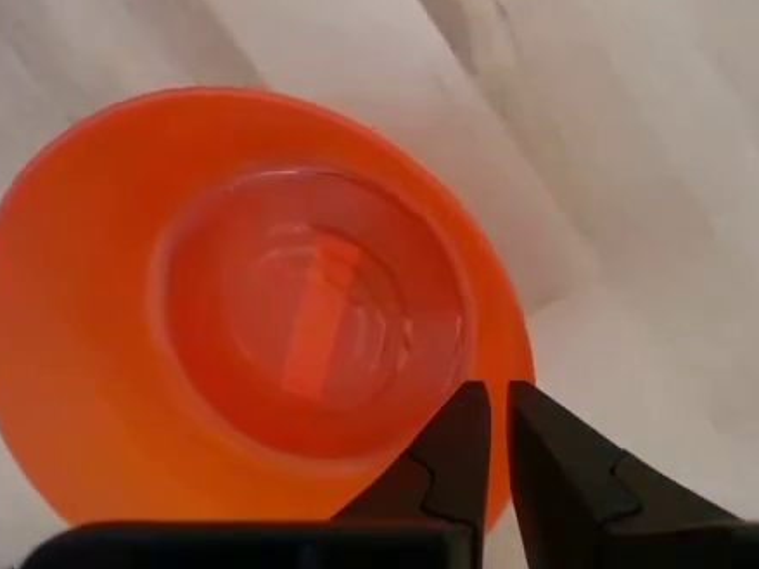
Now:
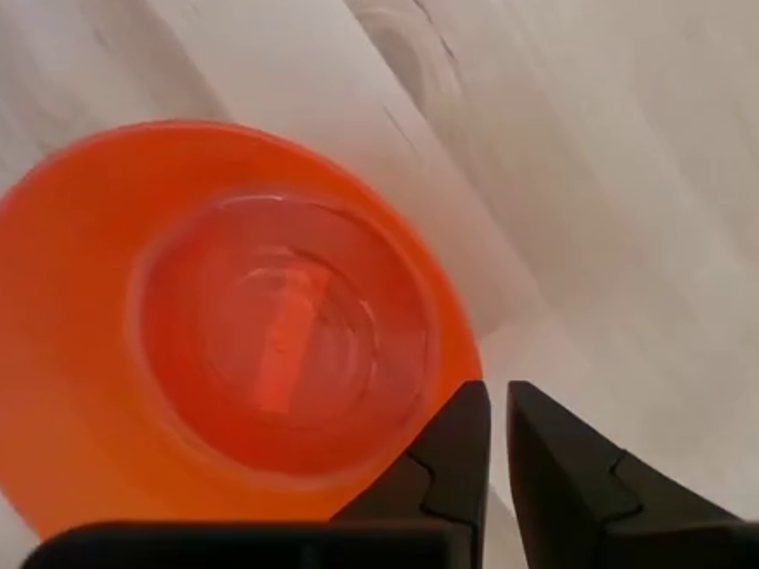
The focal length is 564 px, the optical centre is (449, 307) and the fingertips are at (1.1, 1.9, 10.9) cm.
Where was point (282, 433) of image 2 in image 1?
[313, 416]
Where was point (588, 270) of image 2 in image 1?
[647, 241]
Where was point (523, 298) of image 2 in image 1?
[576, 270]
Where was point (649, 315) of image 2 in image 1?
[710, 288]
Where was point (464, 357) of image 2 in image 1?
[506, 334]
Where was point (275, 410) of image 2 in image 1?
[305, 393]
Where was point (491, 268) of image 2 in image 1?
[543, 240]
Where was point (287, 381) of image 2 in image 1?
[316, 363]
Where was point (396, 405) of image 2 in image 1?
[432, 385]
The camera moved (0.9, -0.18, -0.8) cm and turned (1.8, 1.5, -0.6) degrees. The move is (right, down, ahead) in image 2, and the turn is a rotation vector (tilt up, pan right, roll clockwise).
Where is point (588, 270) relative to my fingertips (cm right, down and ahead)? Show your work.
Same point in image 1: (647, 241)
Lens distortion: small
Corrected for the turn = (647, 241) rotated by (-1.8, -1.5, 0.6) degrees = (631, 261)
Shift in x = 631 - 588 = 43 px
Pixels from centre = 631 - 449 = 182 px
Depth = (focal length * move right - pixels from centre * move ahead) / shift = (564 * 0.9 - 182 * (-0.8)) / 43 = (507.6 - (-145.6)) / 43 = 653.2 / 43 = 15.2 cm
Right of the camera = (x - centre x) * depth / focal length = (588 - 449) * 15.2 / 564 = 3.7 cm
Down from the camera = (y - centre y) * depth / focal length = (270 - 307) * 15.2 / 564 = -1.0 cm
Offset = (right, down, depth) - fingertips = (3.7, -1.0, 15.2) - (1.1, 1.9, 10.9) = (2.6, -2.9, 4.3) cm
Between the fingers? no
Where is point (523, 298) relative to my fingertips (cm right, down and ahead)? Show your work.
Same point in image 1: (576, 270)
Lens distortion: small
Corrected for the turn = (576, 270) rotated by (-1.8, -1.5, 0.6) degrees = (561, 289)
Shift in x = 561 - 523 = 38 px
Pixels from centre = 561 - 449 = 112 px
Depth = (focal length * move right - pixels from centre * move ahead) / shift = (564 * 0.9 - 112 * (-0.8)) / 38 = (507.6 - (-89.6)) / 38 = 597.2 / 38 = 15.7 cm
Right of the camera = (x - centre x) * depth / focal length = (523 - 449) * 15.7 / 564 = 2.1 cm
Down from the camera = (y - centre y) * depth / focal length = (298 - 307) * 15.7 / 564 = -0.3 cm
Offset = (right, down, depth) - fingertips = (2.1, -0.3, 15.7) - (1.1, 1.9, 10.9) = (1.0, -2.2, 4.8) cm
Between the fingers? no
